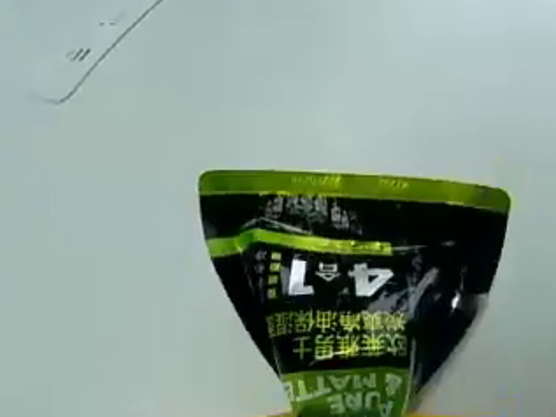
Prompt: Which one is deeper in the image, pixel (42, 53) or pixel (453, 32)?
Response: pixel (42, 53)

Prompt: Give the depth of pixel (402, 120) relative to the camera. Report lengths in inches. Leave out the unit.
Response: 6.5

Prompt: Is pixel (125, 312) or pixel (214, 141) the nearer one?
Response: pixel (125, 312)

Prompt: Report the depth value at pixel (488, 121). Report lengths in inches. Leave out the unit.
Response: 6.3

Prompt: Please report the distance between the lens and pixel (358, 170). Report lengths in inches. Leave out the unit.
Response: 6.2

